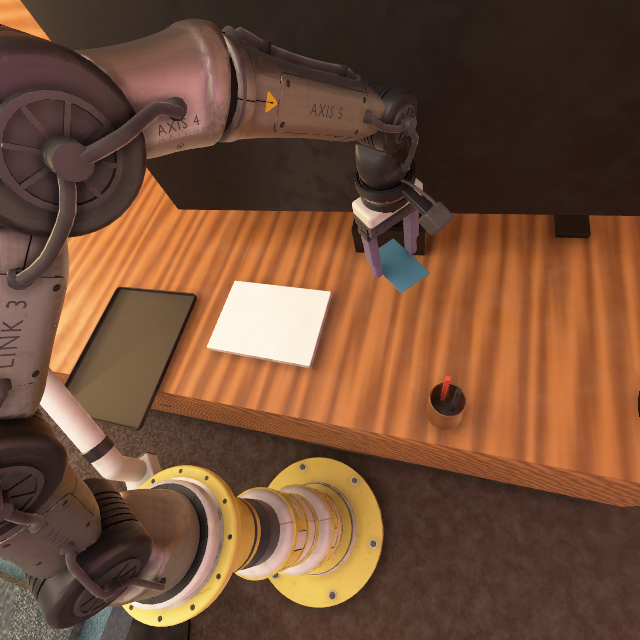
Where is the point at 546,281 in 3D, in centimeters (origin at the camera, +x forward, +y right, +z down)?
(65.3, 40.5, -6.9)

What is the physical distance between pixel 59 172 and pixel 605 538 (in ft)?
4.79

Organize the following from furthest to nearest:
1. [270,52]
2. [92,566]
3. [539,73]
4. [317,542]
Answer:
1. [317,542]
2. [539,73]
3. [92,566]
4. [270,52]

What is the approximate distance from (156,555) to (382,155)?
466mm

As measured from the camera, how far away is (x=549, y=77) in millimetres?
402

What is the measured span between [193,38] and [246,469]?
1380mm

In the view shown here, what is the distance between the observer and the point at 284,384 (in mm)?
669

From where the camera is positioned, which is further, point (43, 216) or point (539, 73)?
point (539, 73)

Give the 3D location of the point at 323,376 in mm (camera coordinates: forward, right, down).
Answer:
(660, 6, 102)

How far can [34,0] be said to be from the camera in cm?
45.2

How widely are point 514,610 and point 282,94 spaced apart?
1357 millimetres

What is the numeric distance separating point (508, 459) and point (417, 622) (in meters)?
0.83

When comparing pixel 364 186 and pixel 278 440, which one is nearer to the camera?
pixel 364 186

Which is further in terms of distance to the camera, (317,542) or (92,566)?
(317,542)

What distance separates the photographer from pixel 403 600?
3.543 ft

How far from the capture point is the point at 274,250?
2.715 feet

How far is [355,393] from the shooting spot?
0.63 m

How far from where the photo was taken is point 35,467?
207 mm

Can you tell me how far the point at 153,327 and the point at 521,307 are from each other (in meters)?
0.73

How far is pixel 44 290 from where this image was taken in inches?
7.15

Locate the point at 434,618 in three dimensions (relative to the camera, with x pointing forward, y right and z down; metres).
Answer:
(1.046, 0.328, 0.854)

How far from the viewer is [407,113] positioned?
338 millimetres

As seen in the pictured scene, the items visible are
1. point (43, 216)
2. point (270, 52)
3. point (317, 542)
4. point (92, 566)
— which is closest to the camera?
point (43, 216)
